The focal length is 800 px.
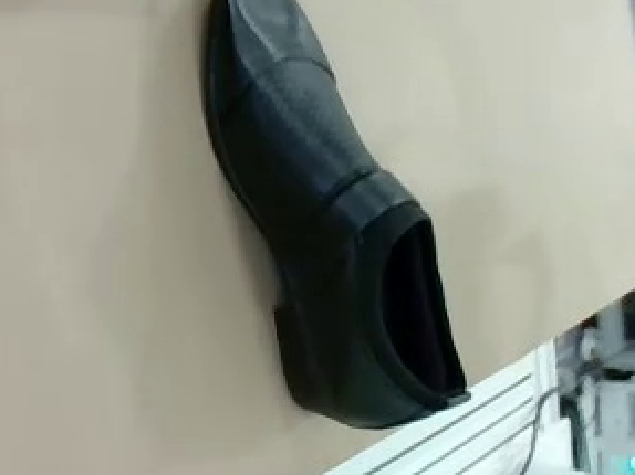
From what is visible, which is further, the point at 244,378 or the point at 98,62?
the point at 244,378

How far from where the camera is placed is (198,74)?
43.9 centimetres

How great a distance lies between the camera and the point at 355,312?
41.1 centimetres

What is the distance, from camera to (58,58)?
37.7 centimetres

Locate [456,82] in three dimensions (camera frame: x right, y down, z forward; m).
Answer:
(0.110, -0.122, 0.621)

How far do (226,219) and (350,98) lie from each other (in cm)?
13.6

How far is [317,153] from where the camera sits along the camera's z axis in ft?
1.385

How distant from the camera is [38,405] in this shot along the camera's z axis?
360 mm

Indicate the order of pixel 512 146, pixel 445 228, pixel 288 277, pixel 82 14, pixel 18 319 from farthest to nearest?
pixel 512 146 → pixel 445 228 → pixel 288 277 → pixel 82 14 → pixel 18 319

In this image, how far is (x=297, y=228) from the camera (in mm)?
426

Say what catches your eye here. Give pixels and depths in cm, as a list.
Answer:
- shoe (339, 233): 41.0 cm

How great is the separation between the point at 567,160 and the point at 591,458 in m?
2.381

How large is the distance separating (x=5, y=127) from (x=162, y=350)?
14.2cm

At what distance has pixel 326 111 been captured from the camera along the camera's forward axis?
1.432 feet

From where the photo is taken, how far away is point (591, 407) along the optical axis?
2805 mm

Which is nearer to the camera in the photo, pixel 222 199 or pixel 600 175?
pixel 222 199

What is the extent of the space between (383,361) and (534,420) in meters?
0.618

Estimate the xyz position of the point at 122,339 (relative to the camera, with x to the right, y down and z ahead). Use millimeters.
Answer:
(-98, 51, 396)
